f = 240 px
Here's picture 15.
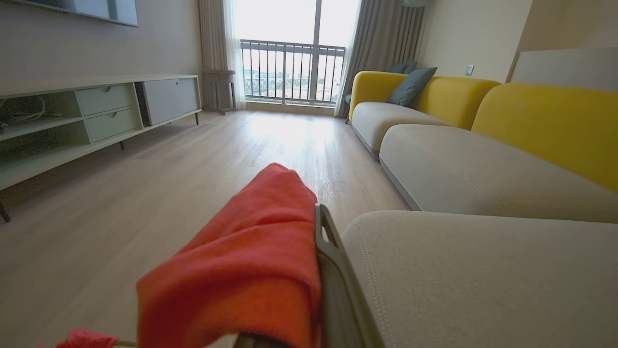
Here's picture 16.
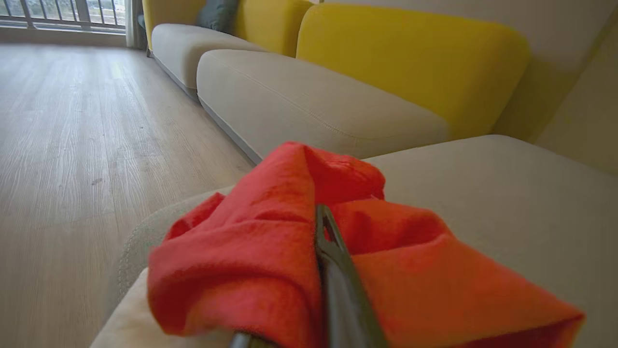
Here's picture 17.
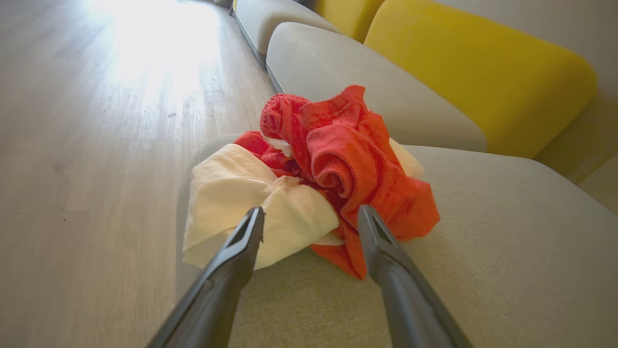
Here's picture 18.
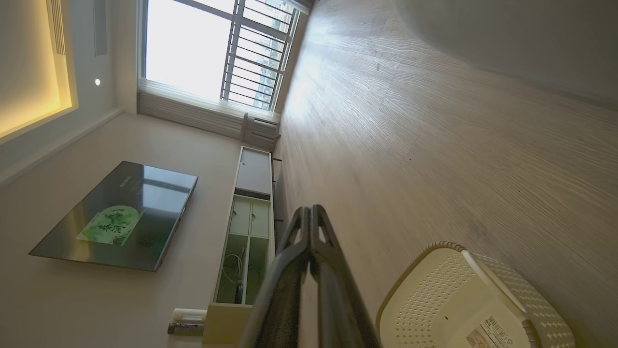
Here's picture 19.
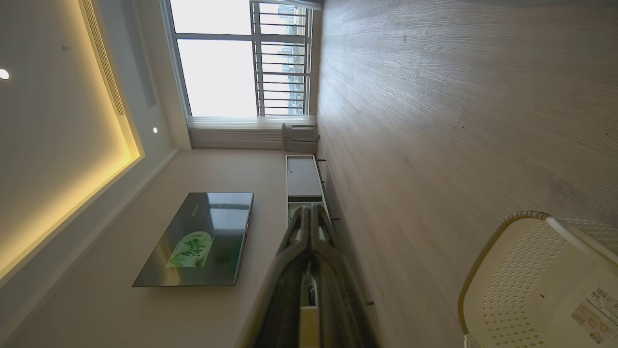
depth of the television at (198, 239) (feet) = 6.9
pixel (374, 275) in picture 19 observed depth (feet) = 4.6
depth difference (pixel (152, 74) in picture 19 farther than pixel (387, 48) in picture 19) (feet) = 8.0
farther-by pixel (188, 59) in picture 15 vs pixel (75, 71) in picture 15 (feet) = 4.6
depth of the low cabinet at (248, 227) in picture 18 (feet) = 5.7
